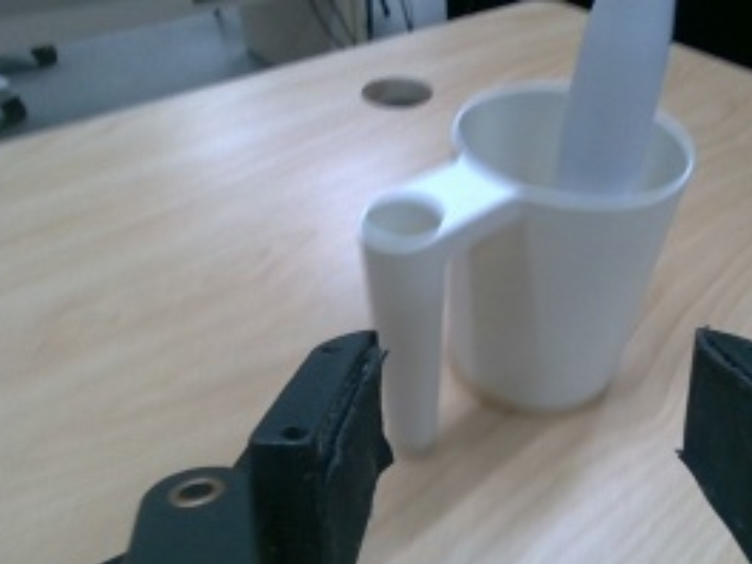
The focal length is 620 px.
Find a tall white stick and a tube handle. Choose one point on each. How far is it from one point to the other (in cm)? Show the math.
Tall white stick: at (613, 92), depth: about 17.2 cm
Tube handle: at (411, 320), depth: about 17.3 cm
Gap in the image plane: about 8.5 cm
Depth gap = 17.3 - 17.2 = 0.1 cm
Distance = sqrt(gap in the image plane^2 + depth gap^2) = sqrt(8.5^2 + 0.1^2) = 8.5 cm
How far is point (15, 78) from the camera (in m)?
1.705
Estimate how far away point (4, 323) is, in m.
0.256
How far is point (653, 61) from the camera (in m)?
0.168
